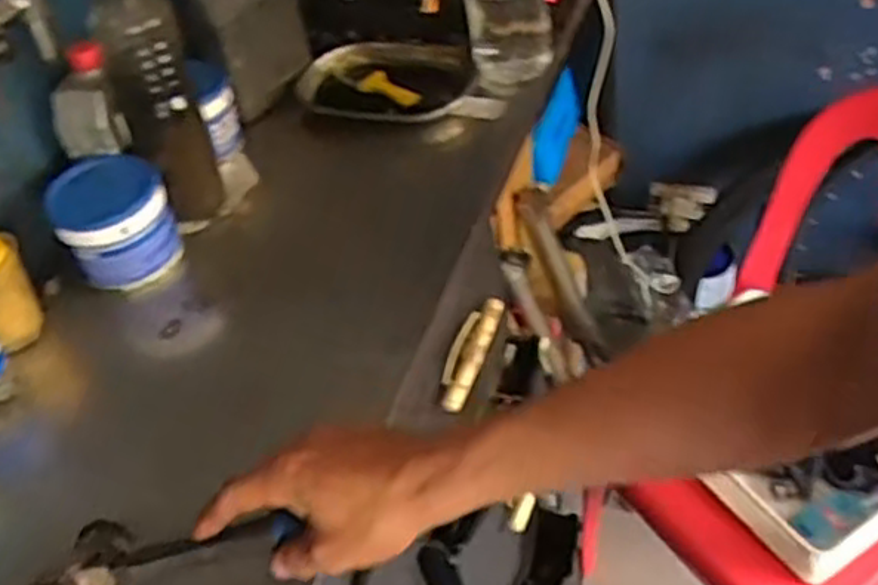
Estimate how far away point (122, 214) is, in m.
0.834
